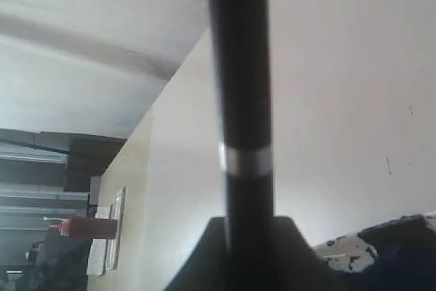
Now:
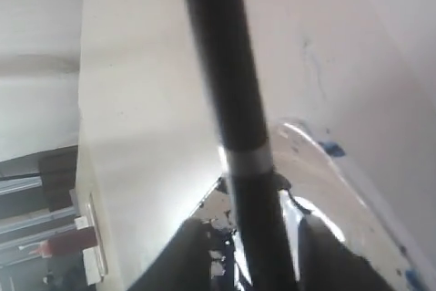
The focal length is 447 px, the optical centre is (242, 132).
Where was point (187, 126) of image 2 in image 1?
[314, 169]
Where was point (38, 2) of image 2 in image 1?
[157, 9]
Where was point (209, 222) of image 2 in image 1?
[328, 260]
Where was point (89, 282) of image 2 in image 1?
[89, 272]
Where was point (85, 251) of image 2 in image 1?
[95, 240]
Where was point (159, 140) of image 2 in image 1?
hidden
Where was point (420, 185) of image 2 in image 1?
out of view
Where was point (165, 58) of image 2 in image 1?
[309, 105]
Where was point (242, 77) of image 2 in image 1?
moved
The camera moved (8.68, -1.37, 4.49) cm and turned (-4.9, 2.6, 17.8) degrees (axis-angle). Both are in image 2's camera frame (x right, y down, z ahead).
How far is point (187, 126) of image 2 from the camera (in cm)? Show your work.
In image 1: (314, 169)
Lens distortion: small
Corrected for the turn = (314, 169) rotated by (4.9, -2.6, -17.8) degrees = (295, 111)
Parallax in x = 295 - 187 = 108 px
Pixels from centre = 295 - 242 = 53 px
Depth = (focal length * move right - pixels from centre * move ahead) / parallax = (447 * 8.68 - 53 * 4.49) / 108 = (3879.96 - 237.97) / 108 = 3641.99 / 108 = 33.7 cm
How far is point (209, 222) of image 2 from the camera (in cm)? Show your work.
In image 1: (328, 260)
Lens distortion: small
Corrected for the turn = (328, 260) rotated by (4.9, -2.6, -17.8) degrees = (334, 191)
Parallax in x = 334 - 209 = 125 px
Pixels from centre = 334 - 242 = 92 px
Depth = (focal length * move right - pixels from centre * move ahead) / parallax = (447 * 8.68 - 92 * 4.49) / 125 = (3879.96 - 413.08) / 125 = 3466.88 / 125 = 27.7 cm
